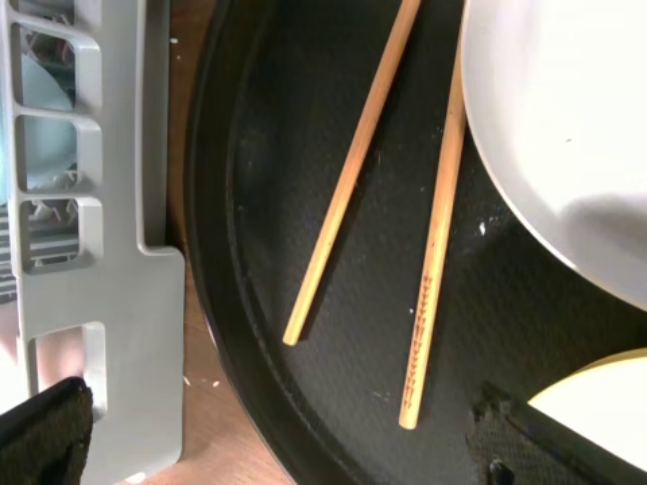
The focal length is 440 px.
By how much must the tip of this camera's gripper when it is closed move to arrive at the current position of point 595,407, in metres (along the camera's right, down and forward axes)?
(0.093, 0.016, 0.048)

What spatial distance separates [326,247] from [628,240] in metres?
0.117

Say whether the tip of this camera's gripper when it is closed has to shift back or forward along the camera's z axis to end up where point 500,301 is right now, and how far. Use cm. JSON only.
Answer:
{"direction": "forward", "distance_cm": 9.1}

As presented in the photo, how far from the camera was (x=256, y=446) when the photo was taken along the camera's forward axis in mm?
270

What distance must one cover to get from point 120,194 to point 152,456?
0.179 metres

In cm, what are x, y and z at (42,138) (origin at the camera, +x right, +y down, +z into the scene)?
(-13.9, -5.2, 20.2)

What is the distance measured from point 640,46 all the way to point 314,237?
14.4 centimetres

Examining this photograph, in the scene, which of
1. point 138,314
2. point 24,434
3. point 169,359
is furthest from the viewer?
point 169,359

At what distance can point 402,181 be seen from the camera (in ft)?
0.655

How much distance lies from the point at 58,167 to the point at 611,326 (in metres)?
0.255

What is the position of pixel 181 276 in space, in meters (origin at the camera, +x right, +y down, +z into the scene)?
(-0.093, 0.022, 0.277)

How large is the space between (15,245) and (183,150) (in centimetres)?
10.9

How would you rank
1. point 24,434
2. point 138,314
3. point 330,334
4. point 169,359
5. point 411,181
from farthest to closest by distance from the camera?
point 169,359 → point 138,314 → point 330,334 → point 411,181 → point 24,434

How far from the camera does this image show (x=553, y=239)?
0.522ft

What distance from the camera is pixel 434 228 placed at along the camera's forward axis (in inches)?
7.46

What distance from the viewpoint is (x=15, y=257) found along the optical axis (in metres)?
0.193

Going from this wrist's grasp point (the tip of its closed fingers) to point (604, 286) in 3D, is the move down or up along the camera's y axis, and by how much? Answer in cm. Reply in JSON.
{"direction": "up", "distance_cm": 2.1}

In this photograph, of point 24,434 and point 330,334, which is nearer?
point 24,434

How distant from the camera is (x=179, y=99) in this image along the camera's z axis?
0.258m

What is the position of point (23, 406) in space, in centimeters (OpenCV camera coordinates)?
(-5.3, 2.9, 7.1)

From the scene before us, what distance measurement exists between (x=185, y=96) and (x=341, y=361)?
179 mm

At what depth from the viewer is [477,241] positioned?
0.187m

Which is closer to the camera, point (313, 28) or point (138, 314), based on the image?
point (313, 28)

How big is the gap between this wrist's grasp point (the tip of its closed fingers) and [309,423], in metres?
0.161

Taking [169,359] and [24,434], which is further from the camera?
[169,359]

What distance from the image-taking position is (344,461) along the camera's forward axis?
232 mm

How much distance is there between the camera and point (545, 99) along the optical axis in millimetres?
165
